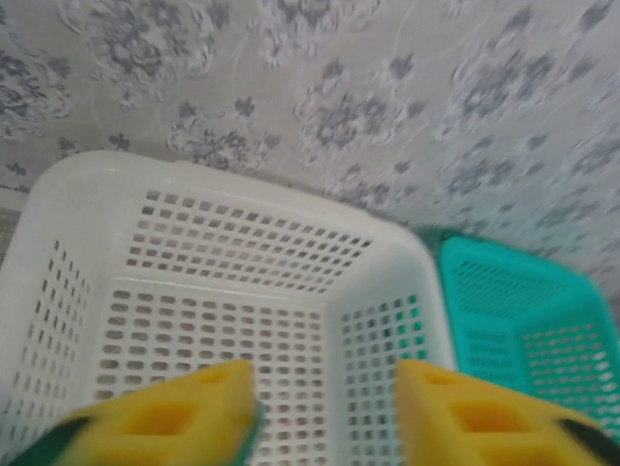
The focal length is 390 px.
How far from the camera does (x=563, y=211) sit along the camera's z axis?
0.329 metres

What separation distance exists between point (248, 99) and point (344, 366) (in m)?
0.227

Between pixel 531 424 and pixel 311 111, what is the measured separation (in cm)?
19.5

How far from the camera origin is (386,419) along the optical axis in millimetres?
287

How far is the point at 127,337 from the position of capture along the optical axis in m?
0.266

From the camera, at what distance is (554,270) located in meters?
0.400

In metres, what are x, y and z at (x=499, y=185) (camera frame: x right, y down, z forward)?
(0.146, -0.036, 0.294)

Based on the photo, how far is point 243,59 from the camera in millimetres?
194

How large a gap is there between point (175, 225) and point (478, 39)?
7.92 inches

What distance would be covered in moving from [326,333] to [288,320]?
1.48 inches

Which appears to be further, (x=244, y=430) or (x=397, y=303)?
(x=397, y=303)

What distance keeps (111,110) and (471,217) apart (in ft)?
0.933

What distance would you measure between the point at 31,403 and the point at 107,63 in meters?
0.166

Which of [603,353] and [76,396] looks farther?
[603,353]

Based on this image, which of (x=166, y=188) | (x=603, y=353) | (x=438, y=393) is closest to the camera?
(x=438, y=393)

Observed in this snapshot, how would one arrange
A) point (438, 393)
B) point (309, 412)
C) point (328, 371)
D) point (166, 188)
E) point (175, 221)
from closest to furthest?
point (438, 393), point (166, 188), point (175, 221), point (309, 412), point (328, 371)

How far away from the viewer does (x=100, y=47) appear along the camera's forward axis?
0.186 meters

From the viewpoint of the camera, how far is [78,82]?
205 millimetres

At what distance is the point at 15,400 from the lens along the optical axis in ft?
0.533

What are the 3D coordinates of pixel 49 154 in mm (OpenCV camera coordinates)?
(-170, -51, 254)

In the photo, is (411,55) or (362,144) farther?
(362,144)

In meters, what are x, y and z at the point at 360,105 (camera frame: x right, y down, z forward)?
(0.029, -0.072, 0.221)

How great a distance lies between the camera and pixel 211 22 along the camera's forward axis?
175mm
